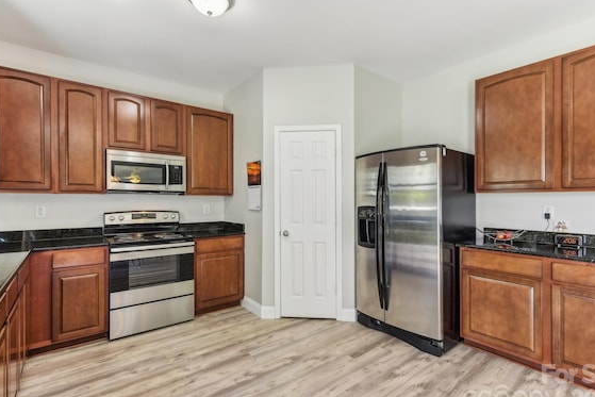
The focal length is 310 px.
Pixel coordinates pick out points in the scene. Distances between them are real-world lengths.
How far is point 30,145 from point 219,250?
6.41ft

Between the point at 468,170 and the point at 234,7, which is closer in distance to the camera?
the point at 234,7

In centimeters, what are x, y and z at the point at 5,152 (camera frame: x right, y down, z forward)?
(-243, -38, 270)

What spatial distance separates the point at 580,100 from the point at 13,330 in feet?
13.1

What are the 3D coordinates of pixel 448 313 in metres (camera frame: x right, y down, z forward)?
(1.29, 0.98, 2.56)

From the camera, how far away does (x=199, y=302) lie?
11.2 ft

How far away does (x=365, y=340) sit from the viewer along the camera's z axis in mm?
2809

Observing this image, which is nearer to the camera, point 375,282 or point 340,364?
point 340,364

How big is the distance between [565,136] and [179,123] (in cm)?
364

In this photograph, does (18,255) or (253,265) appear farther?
(253,265)

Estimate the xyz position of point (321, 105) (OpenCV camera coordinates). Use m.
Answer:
(0.27, -0.99, 3.30)

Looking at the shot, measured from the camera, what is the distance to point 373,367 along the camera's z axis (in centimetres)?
236

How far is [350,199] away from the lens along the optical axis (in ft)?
10.6

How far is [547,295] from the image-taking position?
2124 mm

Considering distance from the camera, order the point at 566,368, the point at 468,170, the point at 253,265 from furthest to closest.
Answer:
the point at 253,265, the point at 468,170, the point at 566,368

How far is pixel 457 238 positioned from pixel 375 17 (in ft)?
6.50

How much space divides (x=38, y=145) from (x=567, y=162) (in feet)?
14.3

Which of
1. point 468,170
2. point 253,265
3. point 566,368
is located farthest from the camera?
point 253,265

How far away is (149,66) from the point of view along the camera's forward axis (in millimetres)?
3410

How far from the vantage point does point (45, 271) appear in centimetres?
261

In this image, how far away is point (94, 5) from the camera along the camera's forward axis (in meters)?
2.34

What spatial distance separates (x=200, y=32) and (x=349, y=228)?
2.29 meters

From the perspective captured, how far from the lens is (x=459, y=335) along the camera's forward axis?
8.77ft
